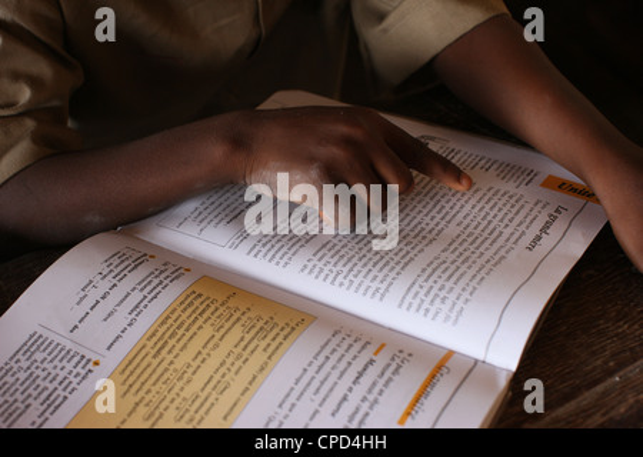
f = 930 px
<question>Straight-line distance, the surface at (613, 239) to the book page at (435, 254)?
A. 10.5 centimetres
B. 5.4 centimetres
C. 20.4 centimetres
D. 39.8 centimetres</question>
<answer>A</answer>
<question>Camera-to-book page at (435, 254) range?
A. 48.0 centimetres
B. 87.5 centimetres
C. 26.3 centimetres
D. 14.4 centimetres</question>
<answer>A</answer>
<question>Camera-to-surface at (613, 239) range?
A. 50.7 centimetres
B. 111.1 centimetres
C. 75.0 centimetres
D. 34.2 centimetres</question>
<answer>A</answer>
